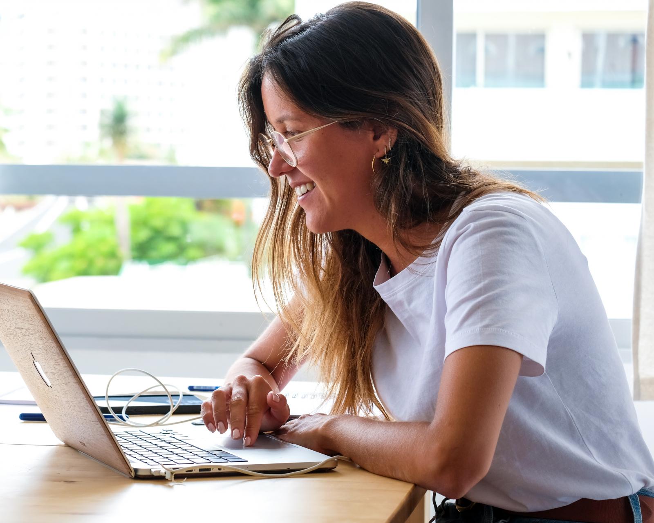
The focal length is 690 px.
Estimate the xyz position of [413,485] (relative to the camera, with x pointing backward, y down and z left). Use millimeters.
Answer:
(-881, 286, -111)

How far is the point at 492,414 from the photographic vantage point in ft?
2.77

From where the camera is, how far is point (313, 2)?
2.35 meters

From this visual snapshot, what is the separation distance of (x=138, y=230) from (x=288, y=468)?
778cm

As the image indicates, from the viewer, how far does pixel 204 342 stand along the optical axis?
7.80 feet

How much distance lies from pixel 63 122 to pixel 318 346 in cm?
181

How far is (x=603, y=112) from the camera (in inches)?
87.0

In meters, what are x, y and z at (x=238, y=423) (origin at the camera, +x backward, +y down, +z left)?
(-1.06, 0.25, 0.14)

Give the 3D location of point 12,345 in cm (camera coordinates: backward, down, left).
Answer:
(-103, 12, 47)

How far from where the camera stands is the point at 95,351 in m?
2.39

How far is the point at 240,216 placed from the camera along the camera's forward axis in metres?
2.73

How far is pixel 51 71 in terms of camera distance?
8.64ft

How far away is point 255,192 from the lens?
2270 mm

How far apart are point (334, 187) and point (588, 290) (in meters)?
0.48

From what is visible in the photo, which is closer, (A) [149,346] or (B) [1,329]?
(B) [1,329]

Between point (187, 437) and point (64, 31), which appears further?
point (64, 31)

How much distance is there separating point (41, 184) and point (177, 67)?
659 mm

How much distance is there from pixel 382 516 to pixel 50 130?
7.80 ft

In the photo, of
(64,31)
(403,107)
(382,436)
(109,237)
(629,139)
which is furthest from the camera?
(109,237)

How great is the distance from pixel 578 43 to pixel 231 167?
1190 millimetres

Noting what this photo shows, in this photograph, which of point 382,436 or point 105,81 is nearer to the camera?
point 382,436

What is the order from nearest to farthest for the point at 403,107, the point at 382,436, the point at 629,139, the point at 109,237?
the point at 382,436
the point at 403,107
the point at 629,139
the point at 109,237

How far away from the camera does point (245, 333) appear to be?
2373mm
